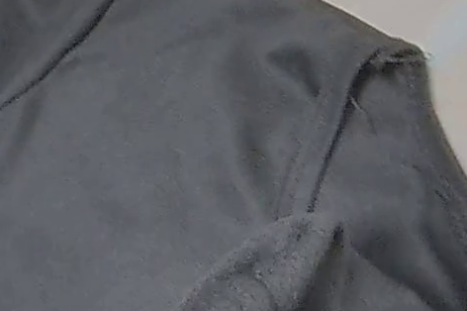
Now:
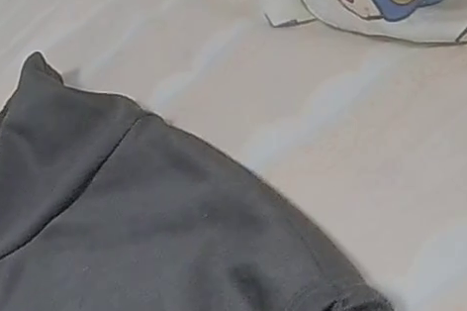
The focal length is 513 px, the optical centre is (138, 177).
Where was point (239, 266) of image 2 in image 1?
[277, 48]
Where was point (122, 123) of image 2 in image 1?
out of view
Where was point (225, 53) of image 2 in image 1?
out of view
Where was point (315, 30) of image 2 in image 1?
out of view
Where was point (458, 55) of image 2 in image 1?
out of view
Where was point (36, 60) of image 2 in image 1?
out of view
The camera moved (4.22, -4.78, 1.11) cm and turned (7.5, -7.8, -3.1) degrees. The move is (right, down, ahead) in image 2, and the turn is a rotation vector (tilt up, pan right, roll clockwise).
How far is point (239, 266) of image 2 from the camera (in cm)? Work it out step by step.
Same point in image 1: (277, 48)
Lens distortion: small
Without the rotation = (277, 48) rotated by (-7.5, 7.8, 3.1) degrees = (356, 123)
Parallax in y = 123 - 266 = -143 px
Pixels from centre = 123 - 177 = -54 px
Depth = (focal length · move down - pixels from centre · move ahead) / parallax = (513 · (-4.78) - (-54) · 1.11) / (-143) = (-2452.14 - (-59.94)) / (-143) = -2392.2 / (-143) = 16.7 cm
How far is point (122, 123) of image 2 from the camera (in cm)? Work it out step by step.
Same point in image 1: out of view, so can't triangulate
Depth by eye ≈ 23.9 cm
